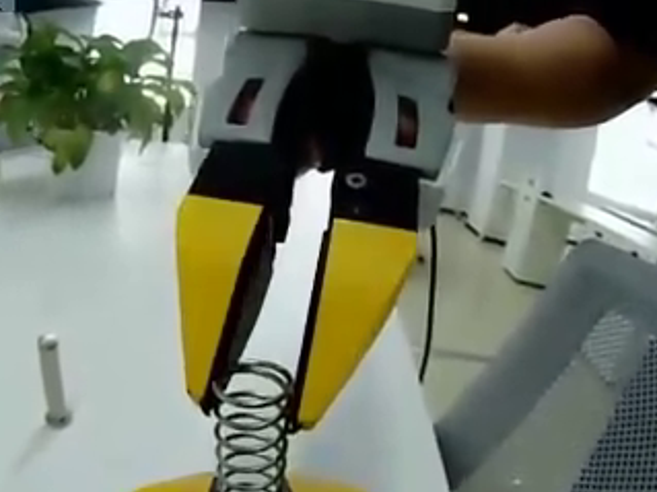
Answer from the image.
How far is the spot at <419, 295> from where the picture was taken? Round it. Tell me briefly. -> Looking through the camera, the spot at <419, 295> is about 287 cm away.
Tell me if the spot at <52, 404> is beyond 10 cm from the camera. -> yes
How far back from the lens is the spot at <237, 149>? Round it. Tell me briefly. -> The spot at <237, 149> lies at roughly 11 cm from the camera.
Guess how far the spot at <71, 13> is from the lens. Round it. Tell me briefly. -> The z-distance from the camera to the spot at <71, 13> is 430 cm.
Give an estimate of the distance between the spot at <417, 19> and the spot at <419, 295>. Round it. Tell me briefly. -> The spot at <417, 19> and the spot at <419, 295> are 283 cm apart.
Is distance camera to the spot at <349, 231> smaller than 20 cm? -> yes
